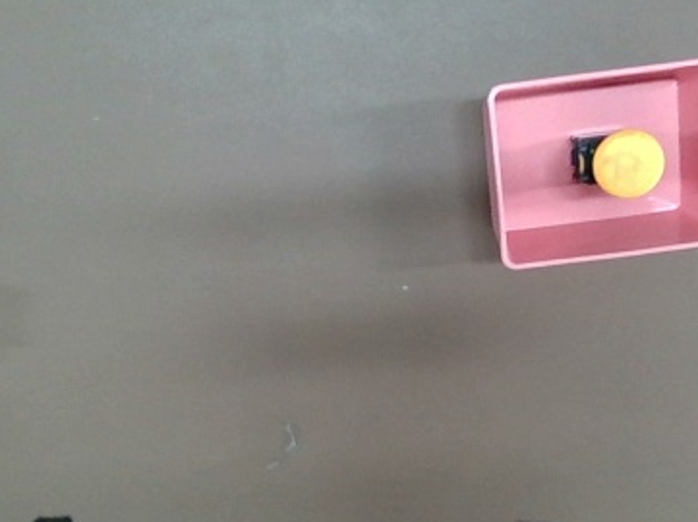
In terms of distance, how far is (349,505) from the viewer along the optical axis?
56.1 cm

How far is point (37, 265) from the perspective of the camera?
0.521 m

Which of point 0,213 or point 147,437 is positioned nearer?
point 0,213

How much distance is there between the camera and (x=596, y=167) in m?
0.425

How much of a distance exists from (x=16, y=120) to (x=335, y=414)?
0.981ft

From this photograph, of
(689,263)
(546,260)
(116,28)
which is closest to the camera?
(546,260)

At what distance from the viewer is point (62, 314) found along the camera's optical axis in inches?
20.82

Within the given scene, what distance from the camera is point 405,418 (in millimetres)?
545

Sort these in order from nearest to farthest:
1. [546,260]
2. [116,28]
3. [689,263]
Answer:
[546,260]
[116,28]
[689,263]

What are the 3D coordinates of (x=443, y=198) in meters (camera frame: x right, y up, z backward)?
(0.064, 0.042, -0.509)

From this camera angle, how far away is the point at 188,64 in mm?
490

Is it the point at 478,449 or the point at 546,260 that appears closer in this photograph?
the point at 546,260

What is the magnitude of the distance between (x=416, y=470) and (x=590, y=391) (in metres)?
0.140

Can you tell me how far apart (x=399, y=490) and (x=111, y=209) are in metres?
0.291

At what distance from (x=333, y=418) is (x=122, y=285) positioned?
17.8cm

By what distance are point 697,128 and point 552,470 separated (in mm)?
263

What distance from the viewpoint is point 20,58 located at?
1.608 feet

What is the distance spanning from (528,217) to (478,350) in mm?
101

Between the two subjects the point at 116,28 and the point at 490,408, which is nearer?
the point at 116,28

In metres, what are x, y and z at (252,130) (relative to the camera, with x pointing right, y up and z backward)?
(-0.064, 0.087, -0.499)

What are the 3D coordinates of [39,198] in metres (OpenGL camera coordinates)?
(-0.211, 0.043, -0.510)

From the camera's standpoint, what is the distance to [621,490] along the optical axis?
556 millimetres

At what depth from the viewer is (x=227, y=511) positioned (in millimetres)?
563
